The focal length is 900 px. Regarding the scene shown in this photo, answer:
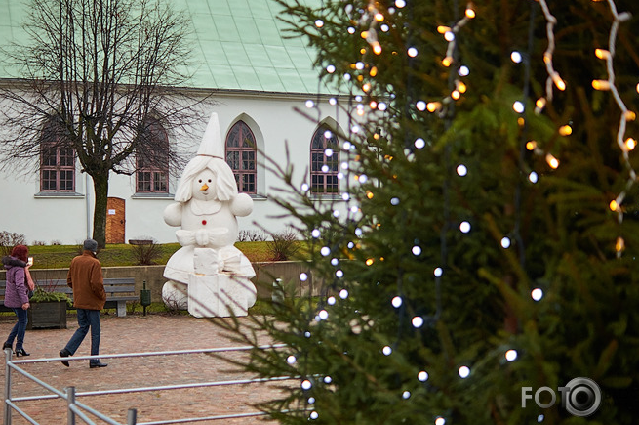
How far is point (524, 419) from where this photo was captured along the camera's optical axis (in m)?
3.00

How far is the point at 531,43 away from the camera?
10.5ft

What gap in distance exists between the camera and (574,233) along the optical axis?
3.09m

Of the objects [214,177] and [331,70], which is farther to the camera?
[214,177]

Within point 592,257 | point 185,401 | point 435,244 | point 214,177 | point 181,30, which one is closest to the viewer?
point 592,257

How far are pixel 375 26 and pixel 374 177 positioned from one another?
693mm

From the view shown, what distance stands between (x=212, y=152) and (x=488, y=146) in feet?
56.0

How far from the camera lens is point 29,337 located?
16462 mm

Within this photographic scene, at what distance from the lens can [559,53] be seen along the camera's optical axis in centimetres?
329

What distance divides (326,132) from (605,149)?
5.04 feet

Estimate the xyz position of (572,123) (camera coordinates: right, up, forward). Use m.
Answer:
(0.97, 0.34, 3.45)

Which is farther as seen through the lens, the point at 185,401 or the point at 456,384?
the point at 185,401

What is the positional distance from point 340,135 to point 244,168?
35642 millimetres

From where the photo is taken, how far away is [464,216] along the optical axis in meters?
3.49

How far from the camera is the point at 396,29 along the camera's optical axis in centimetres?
395

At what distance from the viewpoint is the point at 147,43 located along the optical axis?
3183 cm

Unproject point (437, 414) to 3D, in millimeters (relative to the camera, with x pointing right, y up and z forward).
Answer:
(412, -705, 3155)

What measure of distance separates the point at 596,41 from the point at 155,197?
111ft

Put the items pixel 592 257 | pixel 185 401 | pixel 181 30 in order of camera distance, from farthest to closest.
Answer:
pixel 181 30
pixel 185 401
pixel 592 257

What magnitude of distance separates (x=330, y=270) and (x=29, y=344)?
489 inches

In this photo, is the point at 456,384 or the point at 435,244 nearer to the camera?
the point at 456,384

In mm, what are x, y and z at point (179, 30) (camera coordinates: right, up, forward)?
(-5832, 7532, 37307)

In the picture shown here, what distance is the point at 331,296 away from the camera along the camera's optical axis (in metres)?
4.34
